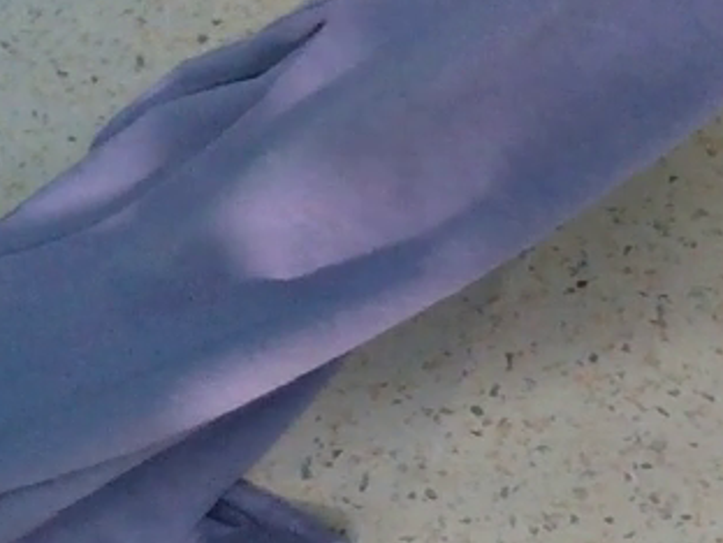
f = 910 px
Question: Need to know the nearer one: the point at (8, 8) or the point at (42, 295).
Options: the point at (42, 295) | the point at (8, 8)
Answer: the point at (42, 295)

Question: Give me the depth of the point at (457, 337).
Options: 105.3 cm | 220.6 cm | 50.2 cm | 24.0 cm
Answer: 24.0 cm

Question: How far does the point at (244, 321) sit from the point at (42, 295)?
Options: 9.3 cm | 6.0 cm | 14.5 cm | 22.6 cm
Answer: 6.0 cm

